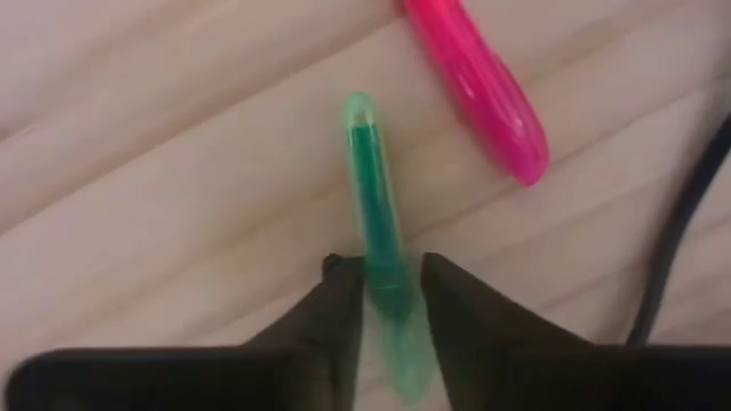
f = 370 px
How far is the green marker @ (377, 217) from me, looking through this camera? Answer in m. Tell me briefly.

0.095 meters or so.

Could you estimate how far the pink marker @ (478, 83) is from the camera? Answer in m. Answer in a sentence.

It's roughly 0.084 meters from the lens.

camera to point (133, 113) distance pls
Answer in m. Answer in a sentence.

It's roughly 0.097 meters from the lens.

I need to know if point (200, 304) is closer than 0.21 meters to the camera. Return a boolean.

true

What's the distance from my viewpoint to point (613, 359)? Answer in m. Tell me briefly.

Estimated at 0.038 meters.

Please give distance of the pink marker @ (478, 83) from the green marker @ (377, 217). Answer in m. Tell me briefly.

approx 0.040 meters

